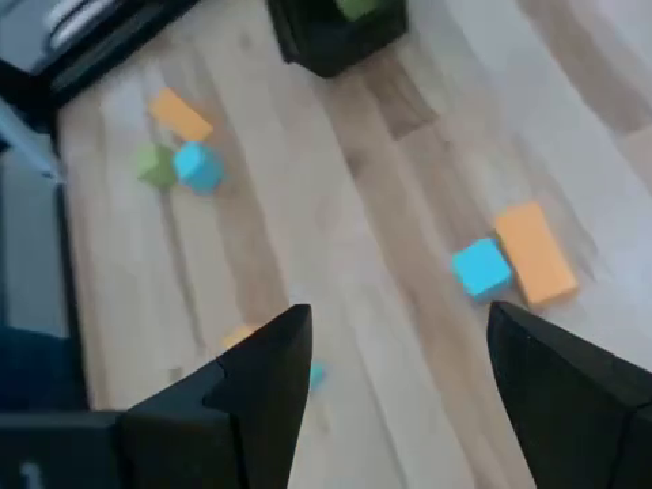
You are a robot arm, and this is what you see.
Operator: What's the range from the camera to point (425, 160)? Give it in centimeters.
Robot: Depth: 33cm.
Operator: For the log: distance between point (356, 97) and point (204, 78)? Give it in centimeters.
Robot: Around 19cm.
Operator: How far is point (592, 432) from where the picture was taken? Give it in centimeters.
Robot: About 6cm from the camera.
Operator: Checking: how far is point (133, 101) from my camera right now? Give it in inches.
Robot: It's about 20in away.
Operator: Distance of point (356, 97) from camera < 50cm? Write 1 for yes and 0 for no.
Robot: 1
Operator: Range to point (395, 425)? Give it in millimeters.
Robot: About 298mm from the camera.
